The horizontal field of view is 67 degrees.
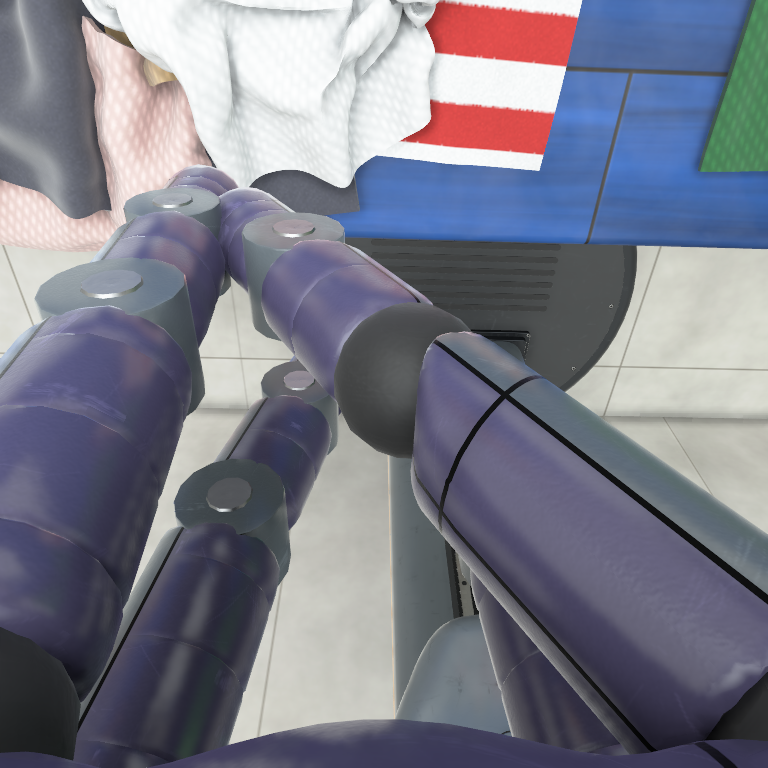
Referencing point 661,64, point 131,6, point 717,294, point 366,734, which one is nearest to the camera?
point 366,734

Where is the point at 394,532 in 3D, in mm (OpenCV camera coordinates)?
(12, 176, 679)

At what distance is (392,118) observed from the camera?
1.142 feet

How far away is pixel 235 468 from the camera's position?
0.386 feet

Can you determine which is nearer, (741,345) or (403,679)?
(403,679)

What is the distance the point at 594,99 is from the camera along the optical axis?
347mm

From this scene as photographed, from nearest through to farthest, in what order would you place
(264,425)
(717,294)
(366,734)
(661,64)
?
(366,734)
(264,425)
(661,64)
(717,294)

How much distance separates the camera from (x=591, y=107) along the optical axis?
0.349m

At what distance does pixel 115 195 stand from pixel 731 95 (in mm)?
379

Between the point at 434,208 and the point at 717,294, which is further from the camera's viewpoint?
the point at 717,294

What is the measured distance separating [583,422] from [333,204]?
0.343 m

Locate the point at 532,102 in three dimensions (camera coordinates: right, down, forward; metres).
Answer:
(0.090, -0.170, 0.347)

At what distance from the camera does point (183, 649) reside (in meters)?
0.086

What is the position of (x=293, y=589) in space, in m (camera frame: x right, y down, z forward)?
(-0.162, 0.367, 1.024)

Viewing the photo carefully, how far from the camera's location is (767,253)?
1.200 metres

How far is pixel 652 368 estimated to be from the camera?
1.370m

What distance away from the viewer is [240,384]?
1.385 meters

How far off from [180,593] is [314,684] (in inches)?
35.87

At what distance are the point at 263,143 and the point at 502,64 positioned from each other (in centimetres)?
14.8

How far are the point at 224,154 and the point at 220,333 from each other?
1019 millimetres

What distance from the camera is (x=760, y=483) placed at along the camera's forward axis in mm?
1279

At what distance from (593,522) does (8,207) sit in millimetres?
437

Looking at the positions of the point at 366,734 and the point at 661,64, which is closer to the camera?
the point at 366,734
